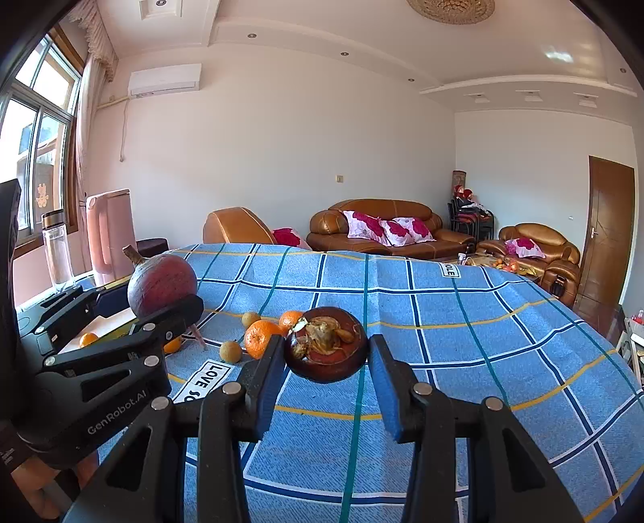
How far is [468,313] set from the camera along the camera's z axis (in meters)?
0.324

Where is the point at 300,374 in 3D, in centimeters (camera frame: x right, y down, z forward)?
(-1.2, 4.5, 10.9)

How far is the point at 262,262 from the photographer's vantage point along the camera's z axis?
0.457 metres

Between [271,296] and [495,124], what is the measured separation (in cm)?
460.5

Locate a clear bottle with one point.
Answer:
(56, 250)

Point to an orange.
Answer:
[87,339]

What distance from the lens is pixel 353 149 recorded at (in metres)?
2.806

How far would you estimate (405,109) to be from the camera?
2.948 metres

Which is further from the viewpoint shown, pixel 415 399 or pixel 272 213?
pixel 272 213

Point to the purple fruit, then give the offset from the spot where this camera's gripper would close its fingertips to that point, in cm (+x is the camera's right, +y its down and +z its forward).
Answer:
(161, 282), offset (-9.8, -3.3, -0.5)

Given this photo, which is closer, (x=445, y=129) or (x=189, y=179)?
(x=189, y=179)

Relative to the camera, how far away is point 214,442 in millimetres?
49

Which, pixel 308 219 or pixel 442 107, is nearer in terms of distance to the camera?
pixel 308 219

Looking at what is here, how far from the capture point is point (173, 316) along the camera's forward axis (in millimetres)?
118

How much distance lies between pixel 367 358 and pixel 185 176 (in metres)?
2.608

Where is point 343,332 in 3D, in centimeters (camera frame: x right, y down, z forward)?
(0.8, 2.5, 10.9)

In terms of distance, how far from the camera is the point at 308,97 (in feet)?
7.660

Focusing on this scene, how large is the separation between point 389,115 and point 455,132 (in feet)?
5.495

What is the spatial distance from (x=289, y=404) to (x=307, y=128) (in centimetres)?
290.9

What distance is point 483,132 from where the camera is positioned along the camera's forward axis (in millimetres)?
3053
